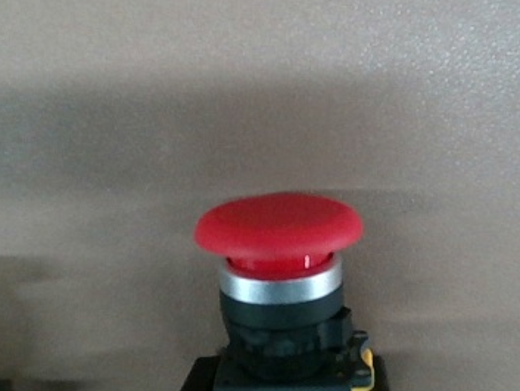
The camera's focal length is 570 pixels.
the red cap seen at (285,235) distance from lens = 12.9 centimeters.
